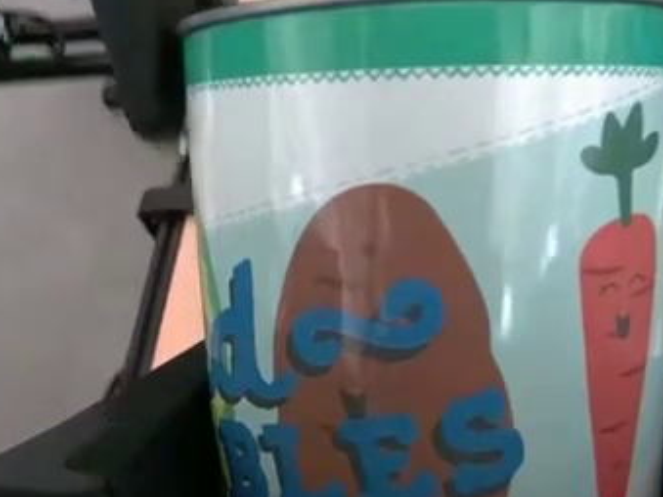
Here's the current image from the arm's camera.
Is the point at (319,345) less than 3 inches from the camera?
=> Yes
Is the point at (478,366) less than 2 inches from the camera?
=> No
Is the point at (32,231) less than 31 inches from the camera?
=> No
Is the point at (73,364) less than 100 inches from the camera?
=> Yes
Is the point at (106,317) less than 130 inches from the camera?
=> Yes
